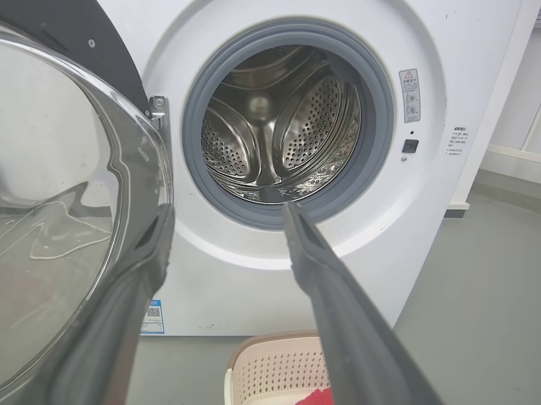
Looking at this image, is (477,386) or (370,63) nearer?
(370,63)

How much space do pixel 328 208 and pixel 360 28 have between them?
0.961 ft

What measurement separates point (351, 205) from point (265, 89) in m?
0.438

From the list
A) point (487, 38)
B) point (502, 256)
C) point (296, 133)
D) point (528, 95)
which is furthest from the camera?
point (528, 95)

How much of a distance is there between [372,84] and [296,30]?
14.2 centimetres

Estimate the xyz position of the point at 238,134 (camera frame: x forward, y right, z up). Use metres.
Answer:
(0.818, -0.096, 0.203)

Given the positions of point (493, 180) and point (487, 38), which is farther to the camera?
point (493, 180)

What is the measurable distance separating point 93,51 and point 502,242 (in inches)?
58.45

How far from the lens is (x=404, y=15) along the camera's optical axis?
389mm

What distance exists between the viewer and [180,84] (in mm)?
396

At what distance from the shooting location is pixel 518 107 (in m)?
1.500

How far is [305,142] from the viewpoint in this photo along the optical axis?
2.787 ft

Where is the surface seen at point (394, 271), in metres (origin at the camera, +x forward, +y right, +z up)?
(0.603, 0.252, -0.142)

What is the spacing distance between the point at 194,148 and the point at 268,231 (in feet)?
0.694

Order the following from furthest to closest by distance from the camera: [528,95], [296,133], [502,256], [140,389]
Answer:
[528,95] > [502,256] > [296,133] > [140,389]

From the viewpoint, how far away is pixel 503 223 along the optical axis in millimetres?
1337

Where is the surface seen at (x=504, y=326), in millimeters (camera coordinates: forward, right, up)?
(802, 632, -337)

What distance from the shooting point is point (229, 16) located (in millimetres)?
366

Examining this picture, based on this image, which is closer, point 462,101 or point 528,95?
point 462,101

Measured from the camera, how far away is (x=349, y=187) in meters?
0.517

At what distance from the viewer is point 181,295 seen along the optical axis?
22.15 inches

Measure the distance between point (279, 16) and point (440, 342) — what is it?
82.3 centimetres

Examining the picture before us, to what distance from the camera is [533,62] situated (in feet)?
4.593
